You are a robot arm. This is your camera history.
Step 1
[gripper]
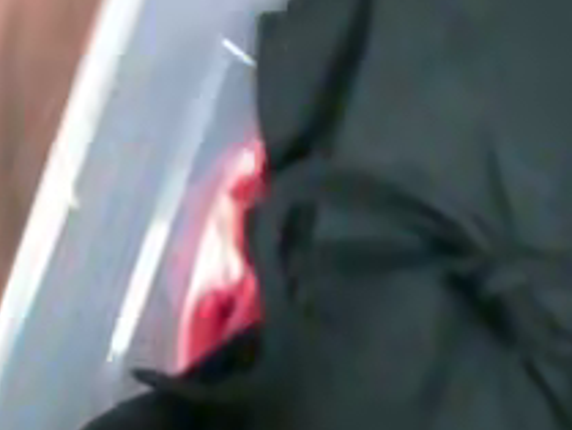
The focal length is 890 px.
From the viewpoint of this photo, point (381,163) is 0.226 meters away.
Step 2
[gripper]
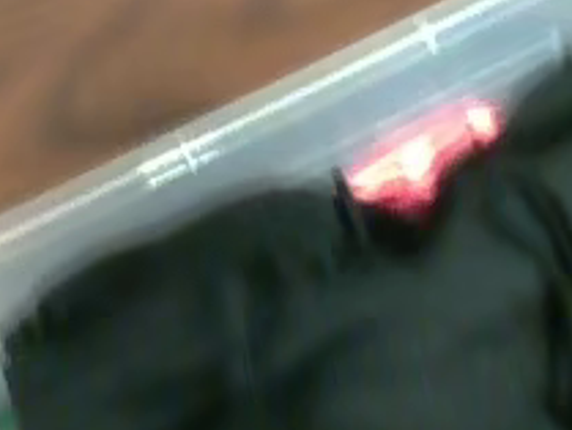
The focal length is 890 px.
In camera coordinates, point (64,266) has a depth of 0.273 meters.
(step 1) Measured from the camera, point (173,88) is 0.225 meters away.
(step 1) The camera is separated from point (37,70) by 0.374 meters.
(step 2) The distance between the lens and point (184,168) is 0.262 meters.
